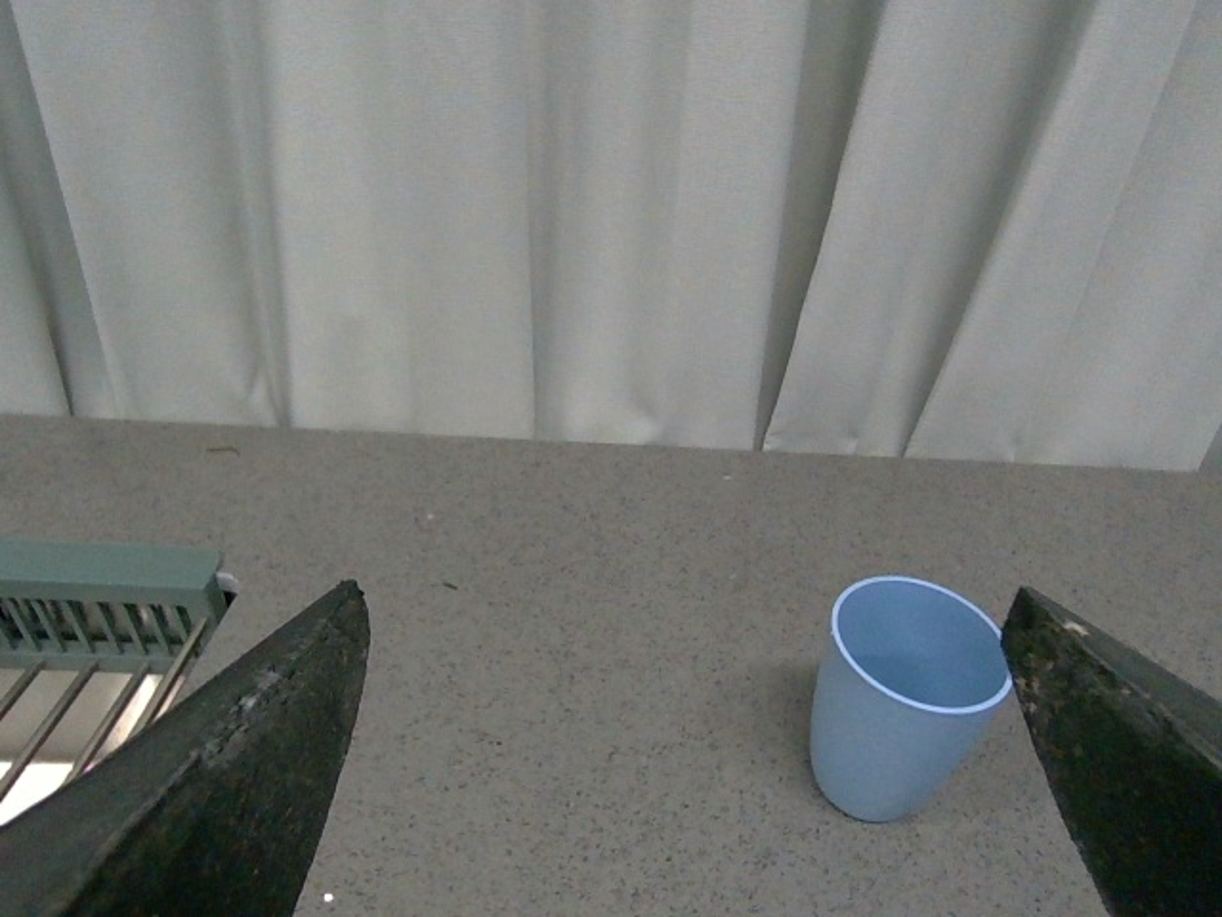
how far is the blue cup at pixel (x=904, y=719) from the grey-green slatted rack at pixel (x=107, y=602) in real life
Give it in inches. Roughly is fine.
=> 18 inches
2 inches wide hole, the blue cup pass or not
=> no
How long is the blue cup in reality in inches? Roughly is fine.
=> 5 inches
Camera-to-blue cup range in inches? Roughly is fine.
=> 13 inches
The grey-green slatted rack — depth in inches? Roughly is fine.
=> 19 inches
